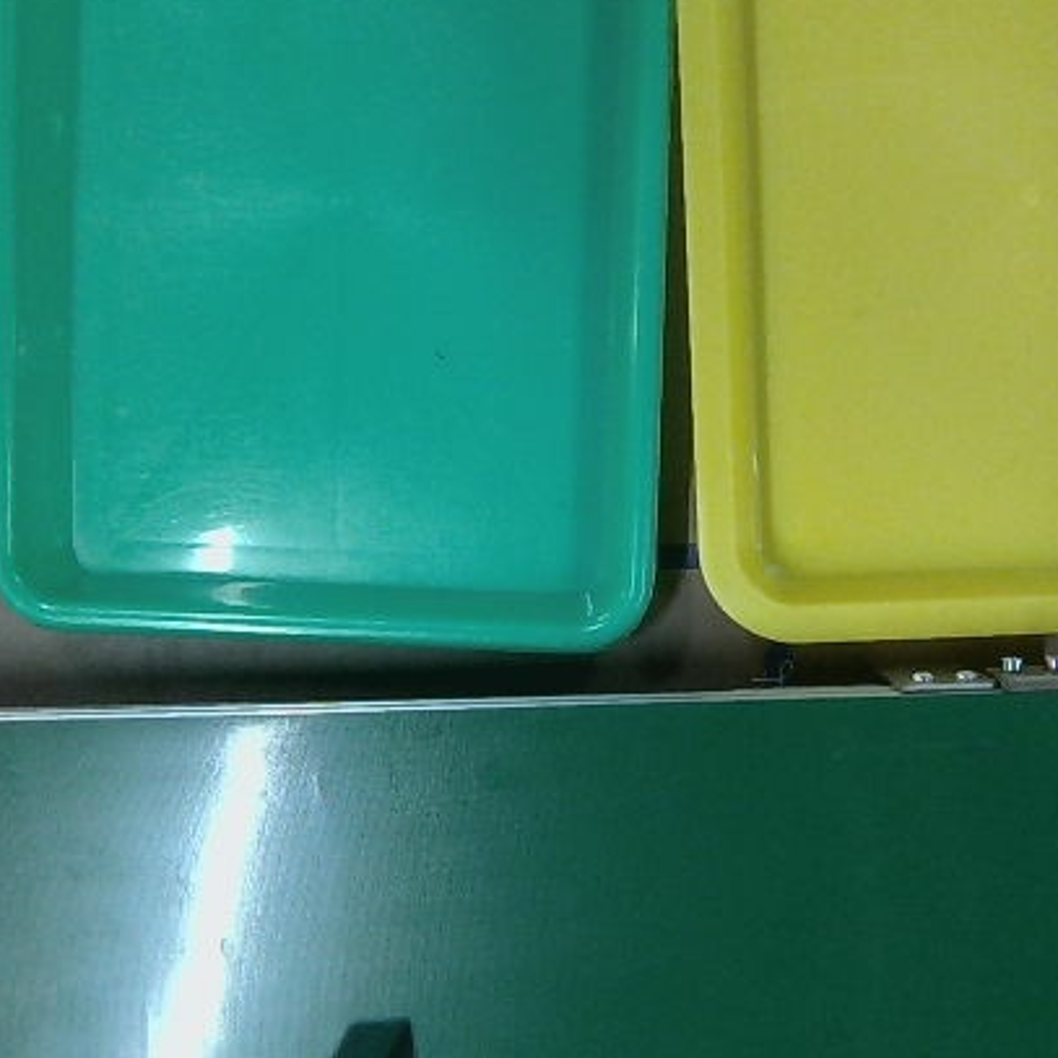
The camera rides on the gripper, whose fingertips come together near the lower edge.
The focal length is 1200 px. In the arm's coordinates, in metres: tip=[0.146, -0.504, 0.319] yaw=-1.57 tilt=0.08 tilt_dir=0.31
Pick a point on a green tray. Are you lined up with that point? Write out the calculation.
Green tray: pixel (326, 240)
Where the gripper would land: (743, 764)
Offset right in the picture ~ -0.157 m
Offset up in the picture ~ 0.198 m
Picture right, in the arm's axes = (cos(yaw), sin(yaw)) = (cos(-1.57), sin(-1.57)) = (0.001, -1.000)
Picture up, in the arm's axes = (-sin(yaw), cos(yaw)) = (1.000, 0.001)
Move = offset right * picture right + offset up * picture up = -0.157 * (0.001, -1.000) + 0.198 * (1.000, 0.001) = (0.198, 0.157) m
Goal = tip + move = (0.146, -0.504) + (0.198, 0.157) = (0.344, -0.347) m
Distance to move = sqrt(0.198**2 + 0.157**2) = 0.253 m
Lined up (within 0.02 m)? 0.253 >= 0.02, so no
